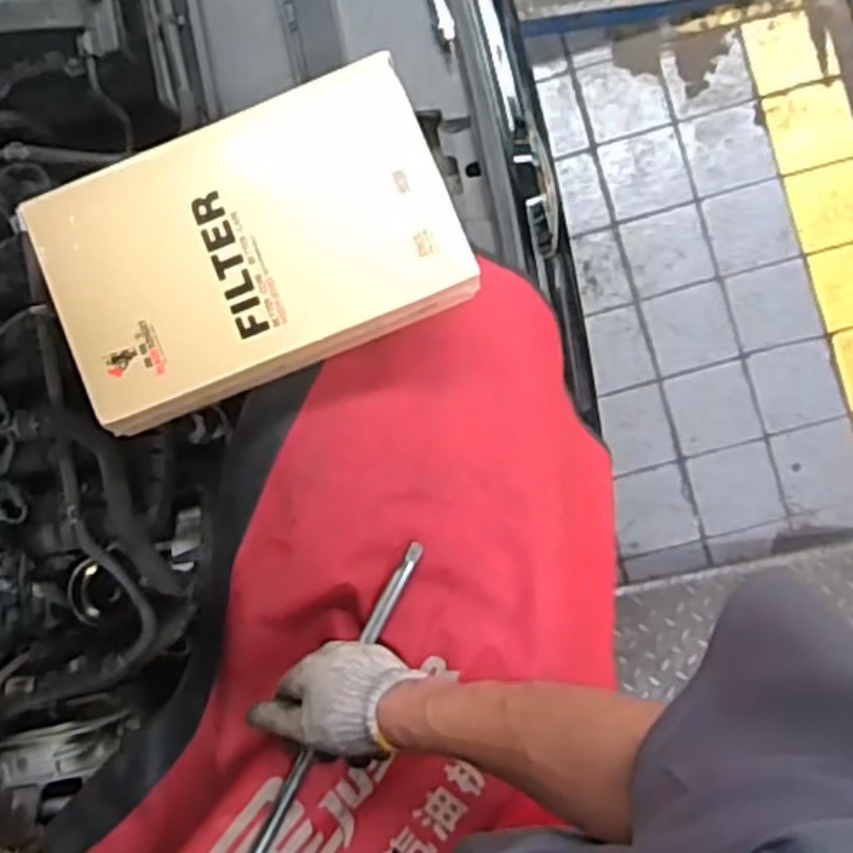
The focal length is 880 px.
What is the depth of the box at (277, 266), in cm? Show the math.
Edge pixels: (60, 325), (440, 170)
True span ≈ 35.2 cm
Apparent span = √((440 - 60)² + (325 - 170)²) = 410 px
Depth = focal length · true span / apparent span = 880 · 35.2 / 410 = 75.6 cm
